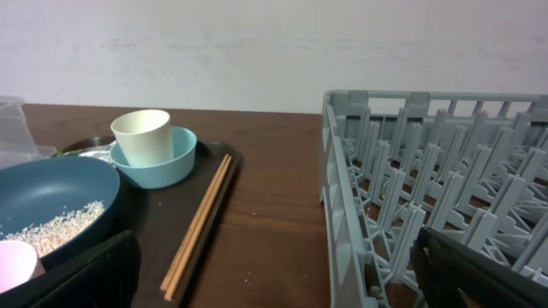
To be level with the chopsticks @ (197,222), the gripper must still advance 19 centimetres.
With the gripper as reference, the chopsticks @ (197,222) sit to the left.
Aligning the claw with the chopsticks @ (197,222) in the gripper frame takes 9 centimetres to the left and 14 centimetres down.
